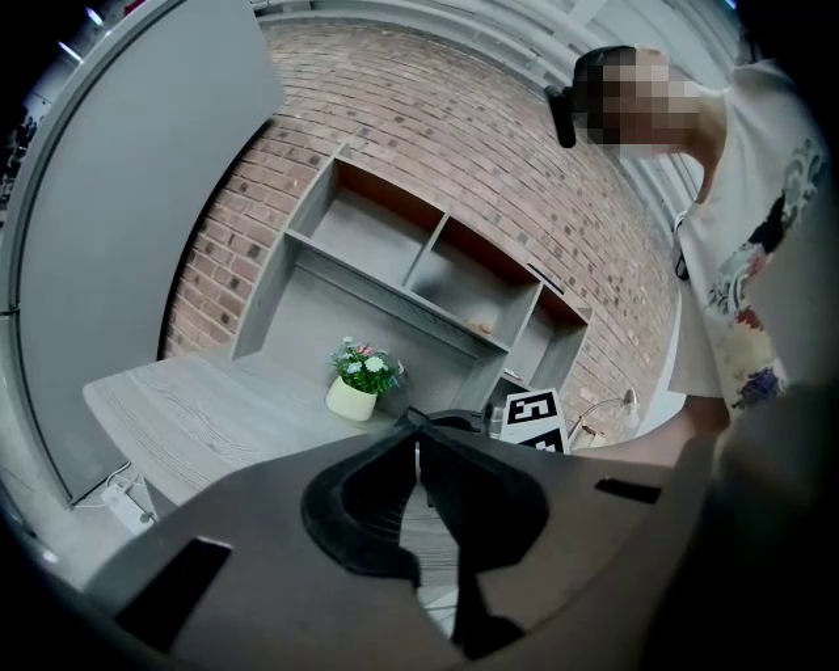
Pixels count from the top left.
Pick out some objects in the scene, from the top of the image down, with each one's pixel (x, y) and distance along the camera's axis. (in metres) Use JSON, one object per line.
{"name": "gray wooden shelf", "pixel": [359, 254], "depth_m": 0.518}
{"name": "potted flower plant", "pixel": [365, 372], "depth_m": 0.457}

